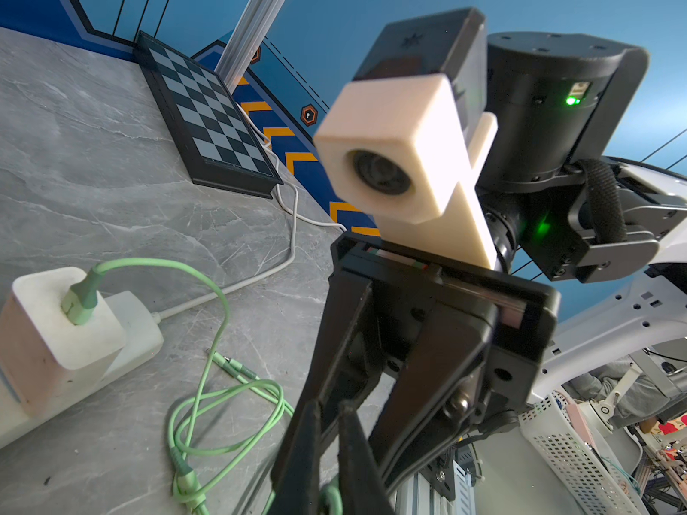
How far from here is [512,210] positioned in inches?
6.64

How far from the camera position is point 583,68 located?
0.403 feet

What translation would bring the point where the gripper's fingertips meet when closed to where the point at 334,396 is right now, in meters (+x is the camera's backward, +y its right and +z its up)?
(-0.030, 0.000, -0.007)

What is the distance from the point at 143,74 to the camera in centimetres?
47.3

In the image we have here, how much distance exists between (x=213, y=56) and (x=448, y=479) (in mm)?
883

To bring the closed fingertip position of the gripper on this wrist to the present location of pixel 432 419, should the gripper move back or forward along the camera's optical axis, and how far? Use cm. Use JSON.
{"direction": "forward", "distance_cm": 3.1}

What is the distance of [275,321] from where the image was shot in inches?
14.31

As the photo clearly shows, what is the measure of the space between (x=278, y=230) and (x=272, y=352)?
0.215 m

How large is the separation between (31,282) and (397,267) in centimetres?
18.2

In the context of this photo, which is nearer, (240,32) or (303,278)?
(303,278)

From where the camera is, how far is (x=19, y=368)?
144 millimetres

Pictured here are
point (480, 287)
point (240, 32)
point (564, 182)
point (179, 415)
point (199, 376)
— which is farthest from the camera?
point (240, 32)

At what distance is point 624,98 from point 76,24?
2.103ft

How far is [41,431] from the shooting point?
17.0 cm

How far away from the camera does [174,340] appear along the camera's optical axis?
0.854ft

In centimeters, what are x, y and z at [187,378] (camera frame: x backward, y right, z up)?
(-25.0, -13.7, -10.0)

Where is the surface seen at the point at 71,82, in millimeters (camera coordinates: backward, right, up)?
(-351, -348, 210)

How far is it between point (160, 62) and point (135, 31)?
0.079 metres

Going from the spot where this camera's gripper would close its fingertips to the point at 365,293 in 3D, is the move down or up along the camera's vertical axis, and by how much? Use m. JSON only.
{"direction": "up", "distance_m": 0.034}

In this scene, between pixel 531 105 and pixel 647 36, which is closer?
pixel 531 105

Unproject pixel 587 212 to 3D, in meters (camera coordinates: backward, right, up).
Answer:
(-0.180, 0.146, 0.026)

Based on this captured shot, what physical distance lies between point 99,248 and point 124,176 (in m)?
0.109

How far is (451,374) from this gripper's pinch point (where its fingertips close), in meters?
0.043

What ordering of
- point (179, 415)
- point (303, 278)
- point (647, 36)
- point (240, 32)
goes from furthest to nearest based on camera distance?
point (240, 32) → point (647, 36) → point (303, 278) → point (179, 415)

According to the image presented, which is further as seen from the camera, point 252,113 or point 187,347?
point 252,113

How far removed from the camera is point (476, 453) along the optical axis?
52.6cm

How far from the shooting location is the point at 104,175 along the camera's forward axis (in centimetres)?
30.6
